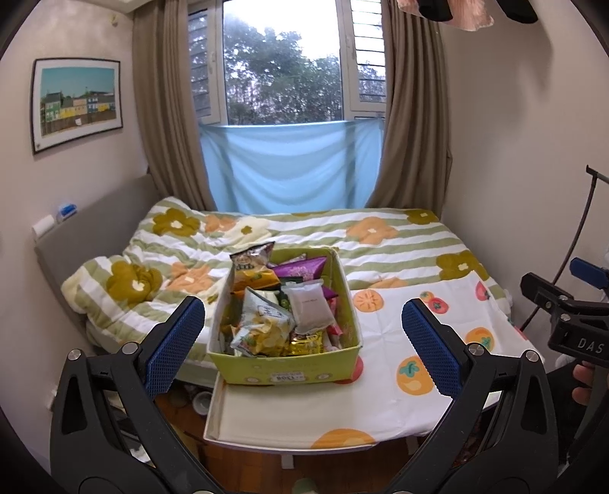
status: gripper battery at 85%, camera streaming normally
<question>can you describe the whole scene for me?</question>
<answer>a small bedroom has a bed with striped, flowery bedding under a window with brown curtains and a light blue cloth across its lower part. in front of the bed is a table with a fruit-print cover, and an open yellow-green box full of snack packets sits on it. black gripper jaws with blue textured pads reach in from the bottom of the view.</answer>
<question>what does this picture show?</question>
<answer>it shows an open box of snack packets on a covered table beside a bed, with two blue-padded gripper jaws in the foreground.</answer>
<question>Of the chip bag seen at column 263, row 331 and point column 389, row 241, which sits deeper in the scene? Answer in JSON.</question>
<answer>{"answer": "point column 389, row 241"}</answer>
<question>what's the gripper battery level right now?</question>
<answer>the gripper battery is at 85%.</answer>
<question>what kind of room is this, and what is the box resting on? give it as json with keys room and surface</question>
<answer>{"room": "bedroom", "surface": "table with a white fruit-print cover"}</answer>
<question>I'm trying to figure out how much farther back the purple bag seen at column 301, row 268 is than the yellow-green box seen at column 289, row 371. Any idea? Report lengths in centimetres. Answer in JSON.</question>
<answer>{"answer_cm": 17.5}</answer>
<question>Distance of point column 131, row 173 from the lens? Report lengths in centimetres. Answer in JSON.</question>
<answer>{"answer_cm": 123.7}</answer>
